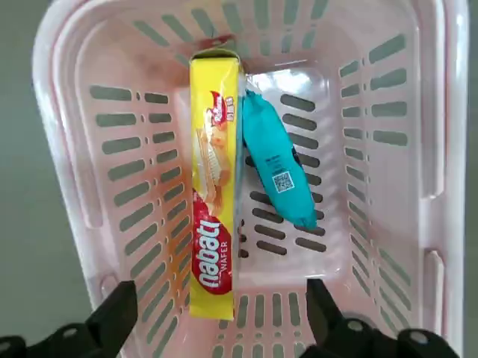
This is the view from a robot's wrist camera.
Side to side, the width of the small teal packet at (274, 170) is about 1.4 inches.
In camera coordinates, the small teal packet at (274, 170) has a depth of 9.6 inches.
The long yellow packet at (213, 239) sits 8.2 inches from the camera.
